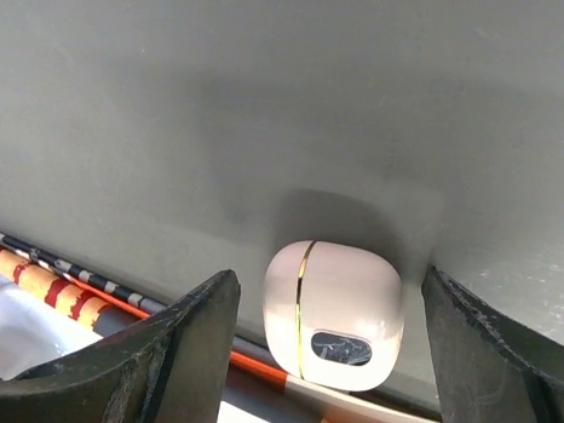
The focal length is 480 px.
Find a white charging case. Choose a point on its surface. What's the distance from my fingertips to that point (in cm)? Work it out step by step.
Where the fingertips would meet: pixel (331, 280), depth: about 14.9 cm
White charging case: pixel (332, 296), depth: about 13.7 cm
Ahead = object depth - fingertip depth = 13.7 - 14.9 = -1.2 cm
Right of the fingertips: about 0.0 cm
Down from the fingertips: about 0.3 cm
Total distance = sqrt(ahead^2 + right^2 + down^2) = sqrt((-1.2)^2 + 0.0^2 + 0.3^2) = 1.2 cm
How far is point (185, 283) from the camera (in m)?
0.183
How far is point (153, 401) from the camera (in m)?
0.078
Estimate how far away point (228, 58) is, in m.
0.131
